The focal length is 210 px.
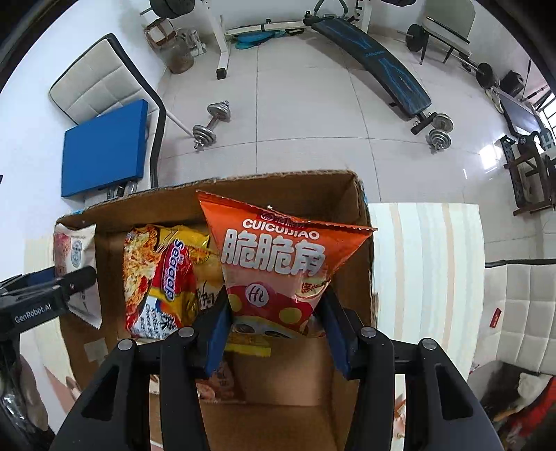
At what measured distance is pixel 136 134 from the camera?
0.521 m

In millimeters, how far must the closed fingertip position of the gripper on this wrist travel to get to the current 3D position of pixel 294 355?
141

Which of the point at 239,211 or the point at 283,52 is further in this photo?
the point at 283,52

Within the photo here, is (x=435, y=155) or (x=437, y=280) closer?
(x=437, y=280)

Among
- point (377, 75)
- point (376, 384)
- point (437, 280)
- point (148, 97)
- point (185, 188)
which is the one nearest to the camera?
point (376, 384)

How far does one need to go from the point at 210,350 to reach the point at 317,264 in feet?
0.179

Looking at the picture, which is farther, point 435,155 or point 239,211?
point 435,155

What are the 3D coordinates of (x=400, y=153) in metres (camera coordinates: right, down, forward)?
(0.613, -0.403, 0.909)

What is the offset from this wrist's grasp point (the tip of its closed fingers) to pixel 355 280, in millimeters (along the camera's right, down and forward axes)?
(53, -3, 14)

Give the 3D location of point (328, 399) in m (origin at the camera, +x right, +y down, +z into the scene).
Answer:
(0.063, 0.215, 0.211)

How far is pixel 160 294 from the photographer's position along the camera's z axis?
20.3 centimetres

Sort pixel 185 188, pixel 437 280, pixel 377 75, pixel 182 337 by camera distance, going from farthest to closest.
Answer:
1. pixel 377 75
2. pixel 437 280
3. pixel 185 188
4. pixel 182 337

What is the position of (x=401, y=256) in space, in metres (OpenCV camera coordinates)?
(0.146, 0.027, 0.226)

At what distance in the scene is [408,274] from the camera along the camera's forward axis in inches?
8.77

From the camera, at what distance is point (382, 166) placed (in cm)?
91.5

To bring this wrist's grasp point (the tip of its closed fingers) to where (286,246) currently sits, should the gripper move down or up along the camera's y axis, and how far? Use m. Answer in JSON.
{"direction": "up", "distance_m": 0.031}

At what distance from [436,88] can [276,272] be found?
166.1 centimetres

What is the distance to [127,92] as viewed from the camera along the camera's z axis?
1.575 feet

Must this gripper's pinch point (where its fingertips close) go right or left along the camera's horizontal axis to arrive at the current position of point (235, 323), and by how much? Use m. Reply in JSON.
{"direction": "left", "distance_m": 0.024}

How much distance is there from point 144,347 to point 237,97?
4.200 feet

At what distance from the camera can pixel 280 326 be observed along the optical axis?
98 mm

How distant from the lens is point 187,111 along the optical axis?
3.481ft

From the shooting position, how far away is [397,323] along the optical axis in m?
0.218

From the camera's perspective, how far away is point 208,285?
207 millimetres

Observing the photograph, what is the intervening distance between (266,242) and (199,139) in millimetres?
1133

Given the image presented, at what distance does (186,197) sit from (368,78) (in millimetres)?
1341
